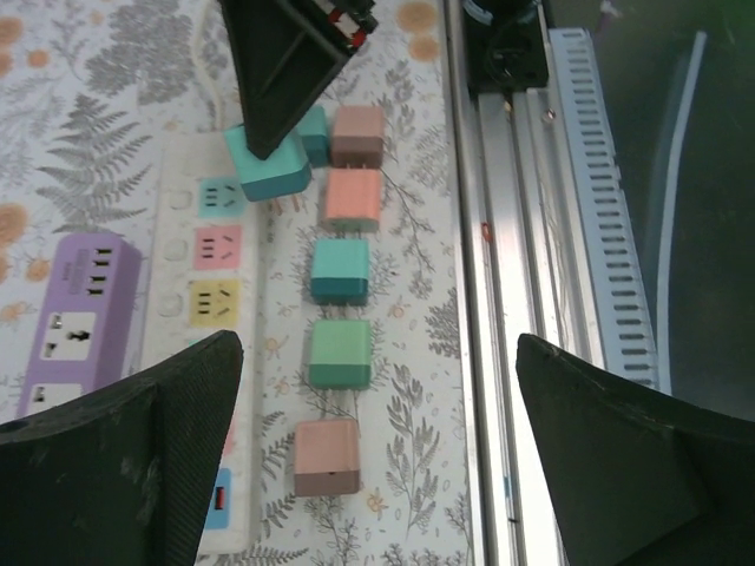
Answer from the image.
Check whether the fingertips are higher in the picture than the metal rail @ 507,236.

No.

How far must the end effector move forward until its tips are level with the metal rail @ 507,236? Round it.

The gripper's remaining advance to be level with the metal rail @ 507,236 is 18 centimeters.

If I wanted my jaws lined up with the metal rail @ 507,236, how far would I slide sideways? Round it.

Lining my fingers up with the metal rail @ 507,236 takes a sideways move of 10 centimeters to the right.

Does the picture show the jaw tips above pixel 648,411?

Yes.

